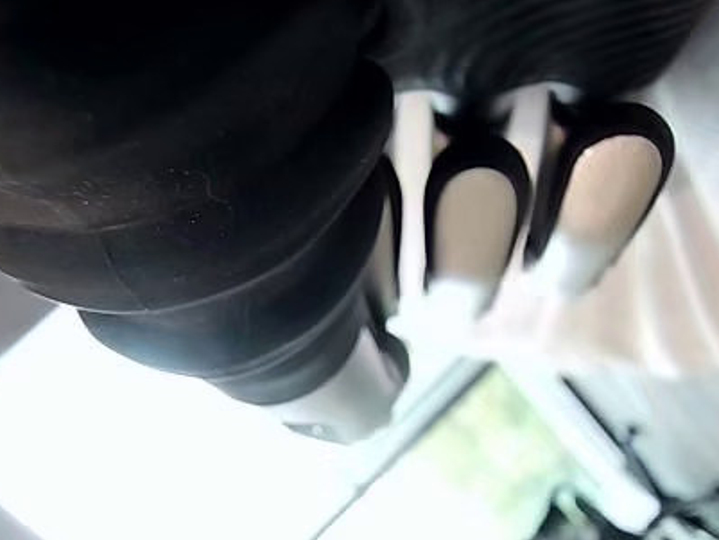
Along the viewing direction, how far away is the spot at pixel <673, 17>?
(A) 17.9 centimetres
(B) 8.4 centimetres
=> B
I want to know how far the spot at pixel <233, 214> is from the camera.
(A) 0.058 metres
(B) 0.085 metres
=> A
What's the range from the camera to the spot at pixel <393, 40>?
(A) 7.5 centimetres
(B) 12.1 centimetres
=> A
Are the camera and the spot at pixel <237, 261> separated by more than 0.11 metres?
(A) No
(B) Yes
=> A
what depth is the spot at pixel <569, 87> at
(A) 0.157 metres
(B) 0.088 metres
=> B
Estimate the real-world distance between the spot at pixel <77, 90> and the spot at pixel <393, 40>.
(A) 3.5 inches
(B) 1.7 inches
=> B
